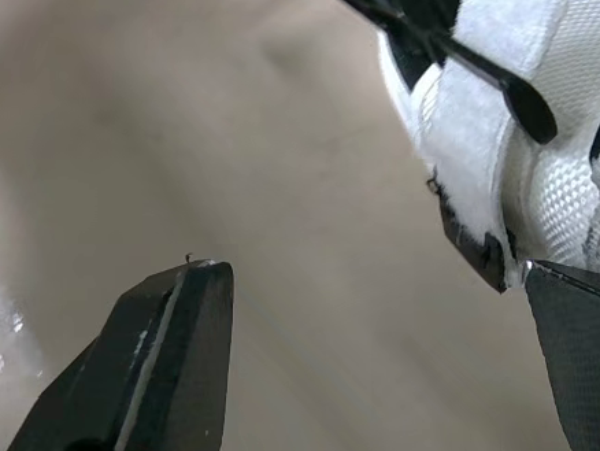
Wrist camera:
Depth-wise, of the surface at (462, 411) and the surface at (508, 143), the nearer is the surface at (508, 143).
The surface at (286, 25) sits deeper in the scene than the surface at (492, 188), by 0.092 m.
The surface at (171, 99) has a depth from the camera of 0.186 m.
